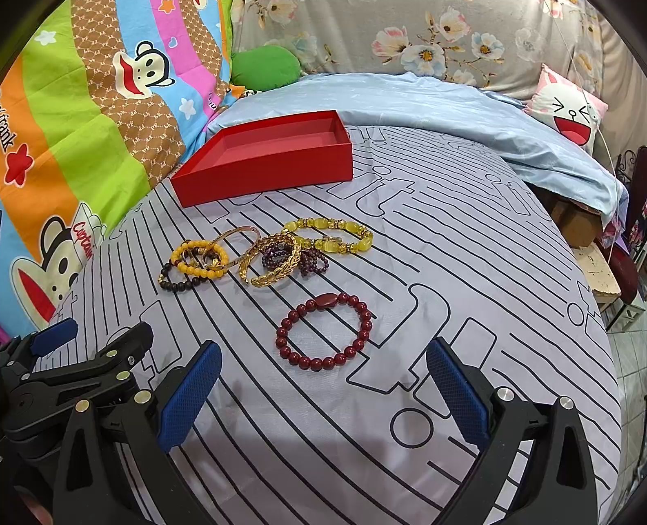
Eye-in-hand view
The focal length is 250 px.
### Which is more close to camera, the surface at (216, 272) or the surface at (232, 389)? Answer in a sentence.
From the camera's viewpoint, the closer of the surface at (216, 272) and the surface at (232, 389) is the surface at (232, 389).

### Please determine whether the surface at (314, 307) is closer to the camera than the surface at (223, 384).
no

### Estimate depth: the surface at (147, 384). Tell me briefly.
The surface at (147, 384) is at a depth of 14.4 cm.

